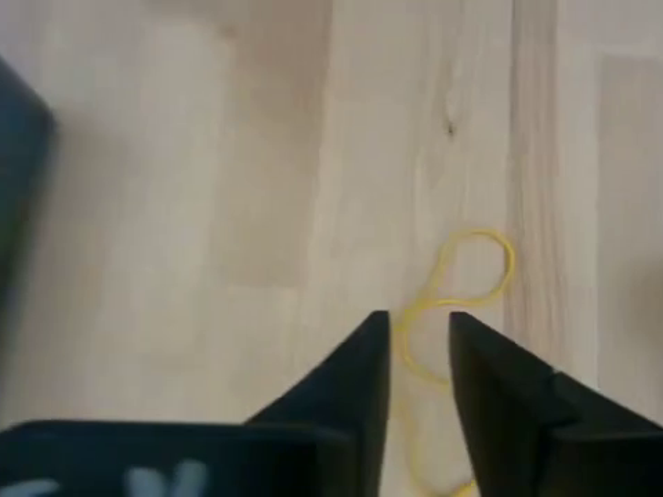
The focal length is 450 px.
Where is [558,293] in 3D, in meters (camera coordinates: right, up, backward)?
(0.109, -0.022, -0.206)

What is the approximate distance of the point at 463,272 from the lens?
0.684 ft

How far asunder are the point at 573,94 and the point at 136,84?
0.727 feet

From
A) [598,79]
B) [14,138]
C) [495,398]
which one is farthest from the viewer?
[598,79]

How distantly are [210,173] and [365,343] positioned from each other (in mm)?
158

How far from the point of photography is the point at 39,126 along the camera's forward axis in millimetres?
216

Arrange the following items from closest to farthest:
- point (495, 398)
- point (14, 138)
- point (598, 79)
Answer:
point (495, 398) → point (14, 138) → point (598, 79)

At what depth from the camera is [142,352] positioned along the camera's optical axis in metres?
0.206

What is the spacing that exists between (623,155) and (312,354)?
184 mm

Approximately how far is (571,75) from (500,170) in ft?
0.219

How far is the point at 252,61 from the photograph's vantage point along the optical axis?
22.9 cm

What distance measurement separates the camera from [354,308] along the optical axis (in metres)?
0.207

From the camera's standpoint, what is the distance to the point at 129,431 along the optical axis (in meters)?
0.036

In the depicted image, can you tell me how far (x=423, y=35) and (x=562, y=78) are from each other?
0.250ft

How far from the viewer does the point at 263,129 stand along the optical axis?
0.729ft

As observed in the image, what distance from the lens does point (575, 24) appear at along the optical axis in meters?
0.229

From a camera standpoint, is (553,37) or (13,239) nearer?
(13,239)

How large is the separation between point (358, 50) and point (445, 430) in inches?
7.46

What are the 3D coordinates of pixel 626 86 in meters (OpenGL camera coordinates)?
(0.155, 0.085, -0.223)

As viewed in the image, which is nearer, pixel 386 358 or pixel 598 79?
pixel 386 358

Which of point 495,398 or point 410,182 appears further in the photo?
point 410,182

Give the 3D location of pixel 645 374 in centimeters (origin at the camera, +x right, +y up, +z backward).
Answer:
(14.9, -6.0, -19.9)

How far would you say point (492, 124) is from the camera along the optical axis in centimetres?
22.1
